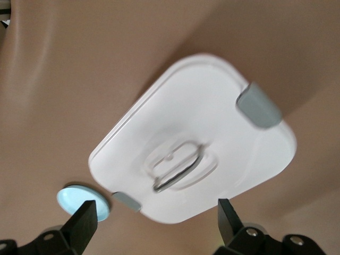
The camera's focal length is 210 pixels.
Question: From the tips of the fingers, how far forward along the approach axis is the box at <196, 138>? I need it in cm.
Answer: Roughly 15.6 centimeters.

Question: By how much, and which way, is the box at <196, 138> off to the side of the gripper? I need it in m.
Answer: Right: 0.051 meters.

